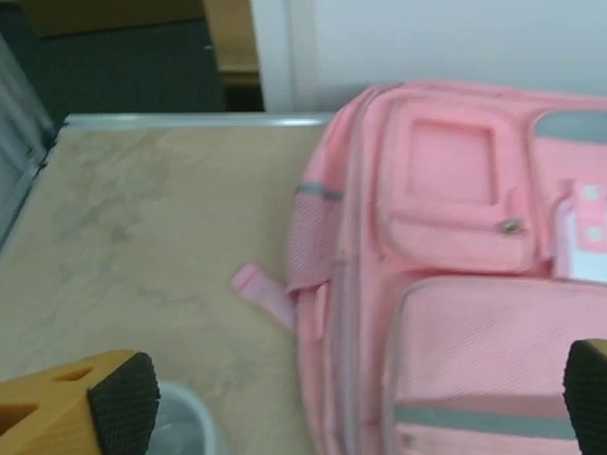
- Is the backpack located at (455, 192) still farther away than 15 centimeters along the line the tool tip is pointing?
A. Yes
B. No
- A
- I need to center on the backpack located at (455, 192). Shift left or right?
A. right
B. left
- A
